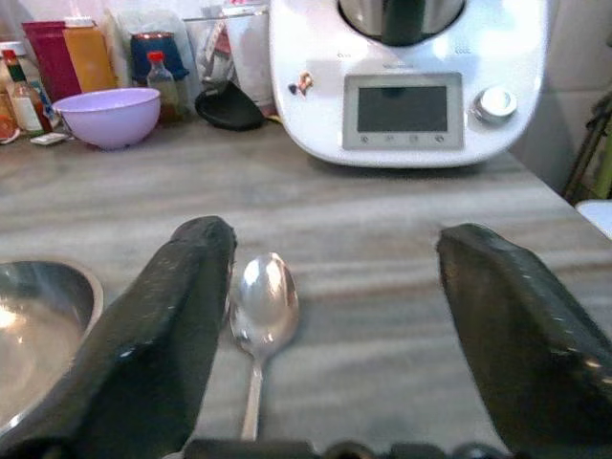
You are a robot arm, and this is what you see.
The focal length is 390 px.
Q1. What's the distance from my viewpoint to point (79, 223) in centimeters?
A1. 35.7 cm

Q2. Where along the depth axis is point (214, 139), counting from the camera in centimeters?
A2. 55.9 cm

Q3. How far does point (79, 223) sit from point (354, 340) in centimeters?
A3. 28.2 cm

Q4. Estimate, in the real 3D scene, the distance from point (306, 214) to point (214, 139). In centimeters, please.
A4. 27.5 cm

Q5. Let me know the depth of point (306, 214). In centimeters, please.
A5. 34.6 cm

